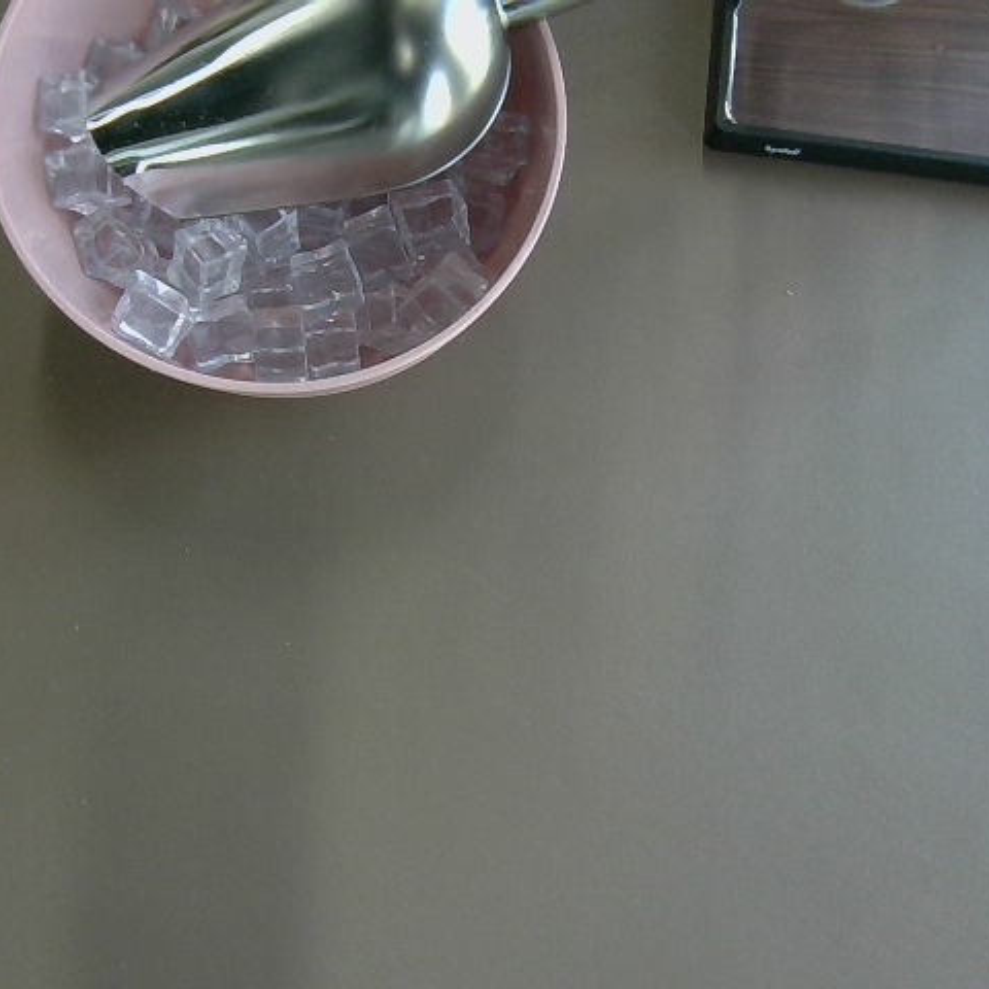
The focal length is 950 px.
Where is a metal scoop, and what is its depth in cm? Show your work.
Pixel: (299, 93)
Opposite edges: (89, 127), (508, 73)
Apparent size = √((508 - 89)² + (127 - 73)²) = 422 px
Real size ≈ 15.0 cm
Distance = focal length · real size / apparent size = 950 · 15.0 / 422 = 33.8 cm
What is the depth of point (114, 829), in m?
0.380
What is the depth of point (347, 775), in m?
0.387
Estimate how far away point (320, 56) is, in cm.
31.9
